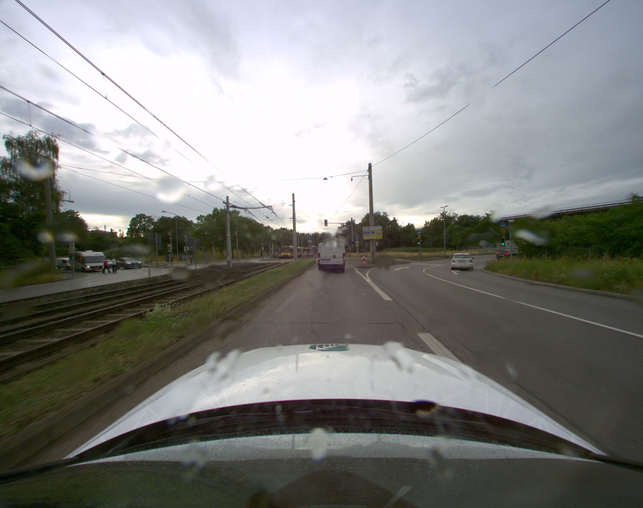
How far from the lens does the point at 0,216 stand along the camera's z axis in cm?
1659

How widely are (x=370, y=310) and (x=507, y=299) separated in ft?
14.7

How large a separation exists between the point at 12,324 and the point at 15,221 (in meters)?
36.5

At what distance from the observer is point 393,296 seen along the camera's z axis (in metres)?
8.09

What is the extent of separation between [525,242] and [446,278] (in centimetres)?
1900

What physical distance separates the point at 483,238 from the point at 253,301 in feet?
229

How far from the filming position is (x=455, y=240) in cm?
5373

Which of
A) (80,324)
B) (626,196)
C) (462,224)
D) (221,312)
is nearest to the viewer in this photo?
(221,312)

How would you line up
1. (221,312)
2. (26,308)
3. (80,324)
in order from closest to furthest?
(221,312), (80,324), (26,308)

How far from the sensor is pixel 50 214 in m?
27.8

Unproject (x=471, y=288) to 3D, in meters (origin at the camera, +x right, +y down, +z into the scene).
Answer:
(5.83, 1.40, 9.63)

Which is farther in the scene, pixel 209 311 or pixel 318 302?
pixel 318 302

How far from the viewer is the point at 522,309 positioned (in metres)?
6.03

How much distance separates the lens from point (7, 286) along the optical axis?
16304 millimetres

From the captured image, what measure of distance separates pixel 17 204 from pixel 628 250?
201 feet

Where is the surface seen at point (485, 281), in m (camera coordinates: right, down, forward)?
(7.89, 1.41, 11.94)

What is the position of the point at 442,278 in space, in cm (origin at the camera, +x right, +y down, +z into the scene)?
(640, 141, 1321)

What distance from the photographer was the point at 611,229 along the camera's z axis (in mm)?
16593

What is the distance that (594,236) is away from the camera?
682 inches

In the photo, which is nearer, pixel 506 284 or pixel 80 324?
pixel 80 324

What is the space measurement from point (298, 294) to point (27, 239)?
42007mm

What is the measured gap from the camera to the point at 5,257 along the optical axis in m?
26.4

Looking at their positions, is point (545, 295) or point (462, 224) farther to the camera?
point (462, 224)
